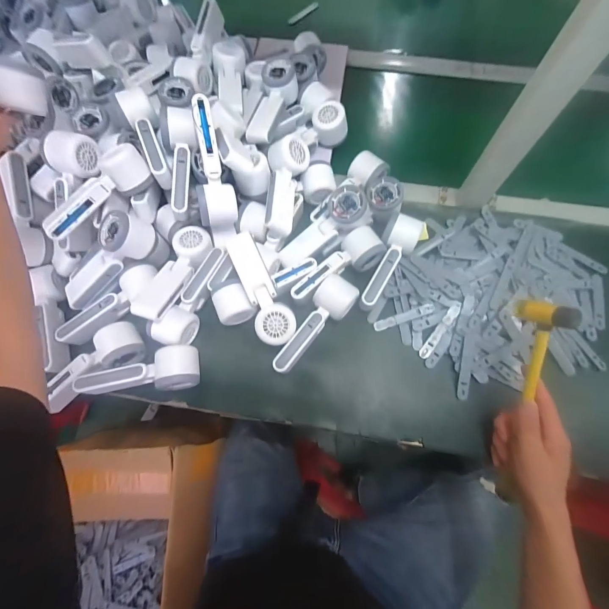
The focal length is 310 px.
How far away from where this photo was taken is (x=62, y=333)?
454 mm

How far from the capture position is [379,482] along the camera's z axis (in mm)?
716

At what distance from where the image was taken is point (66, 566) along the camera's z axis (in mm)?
240

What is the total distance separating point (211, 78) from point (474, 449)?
2.421ft

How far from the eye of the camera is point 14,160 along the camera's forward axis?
0.456m

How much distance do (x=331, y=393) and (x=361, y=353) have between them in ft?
0.246

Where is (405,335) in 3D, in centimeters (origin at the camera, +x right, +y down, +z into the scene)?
(15.6, 4.7, 47.6)

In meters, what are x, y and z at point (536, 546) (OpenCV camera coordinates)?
(0.271, 0.282, 0.360)

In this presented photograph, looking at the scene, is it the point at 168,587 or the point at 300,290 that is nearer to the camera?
the point at 300,290

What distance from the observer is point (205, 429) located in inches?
29.17

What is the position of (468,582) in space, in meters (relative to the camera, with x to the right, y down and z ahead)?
(0.273, 0.462, 0.513)

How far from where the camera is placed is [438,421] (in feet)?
1.445

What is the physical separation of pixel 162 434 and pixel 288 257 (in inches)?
20.27

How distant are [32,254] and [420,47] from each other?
956mm

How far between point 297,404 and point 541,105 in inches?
19.33

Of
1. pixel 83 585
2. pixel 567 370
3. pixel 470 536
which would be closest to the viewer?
pixel 567 370

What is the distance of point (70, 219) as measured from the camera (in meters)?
0.416

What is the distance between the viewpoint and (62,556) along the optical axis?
0.787 feet

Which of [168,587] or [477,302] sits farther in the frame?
[168,587]

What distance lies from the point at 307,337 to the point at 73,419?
1013 millimetres

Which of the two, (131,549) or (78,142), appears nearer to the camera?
(78,142)

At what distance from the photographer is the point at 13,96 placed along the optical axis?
405 mm

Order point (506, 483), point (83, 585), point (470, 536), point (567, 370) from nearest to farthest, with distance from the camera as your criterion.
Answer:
point (506, 483), point (567, 370), point (470, 536), point (83, 585)
